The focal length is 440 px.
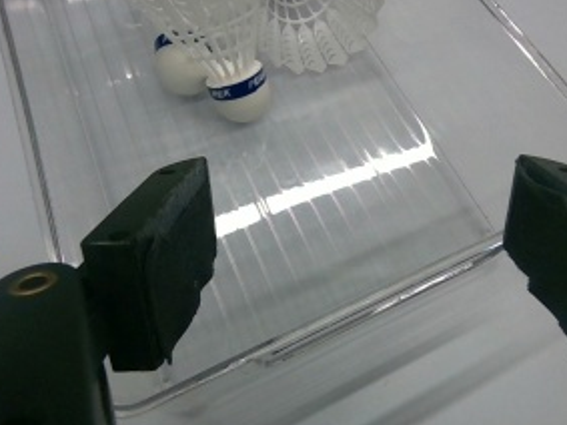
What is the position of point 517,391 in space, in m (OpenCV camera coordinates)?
(0.094, 0.072, 0.165)

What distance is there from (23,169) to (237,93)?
97mm

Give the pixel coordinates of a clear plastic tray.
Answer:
(327, 211)

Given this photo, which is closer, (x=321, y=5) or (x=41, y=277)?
(x=41, y=277)

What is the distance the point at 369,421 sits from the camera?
160 millimetres

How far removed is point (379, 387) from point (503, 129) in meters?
0.148

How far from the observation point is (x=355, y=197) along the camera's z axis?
0.648 ft

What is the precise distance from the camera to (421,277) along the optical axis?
0.599ft

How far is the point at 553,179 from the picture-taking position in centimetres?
8.5

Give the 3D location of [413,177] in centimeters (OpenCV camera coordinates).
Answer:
(6.3, -1.7, 20.4)

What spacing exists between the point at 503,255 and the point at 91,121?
0.199 metres

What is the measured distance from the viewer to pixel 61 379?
5.7 cm

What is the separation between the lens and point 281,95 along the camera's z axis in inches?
8.70

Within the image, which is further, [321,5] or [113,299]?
[321,5]

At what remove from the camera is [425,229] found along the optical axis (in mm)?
192

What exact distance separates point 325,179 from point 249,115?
4.5cm

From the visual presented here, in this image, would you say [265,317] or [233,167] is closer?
[265,317]

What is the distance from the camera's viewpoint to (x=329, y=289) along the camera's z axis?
17.9cm
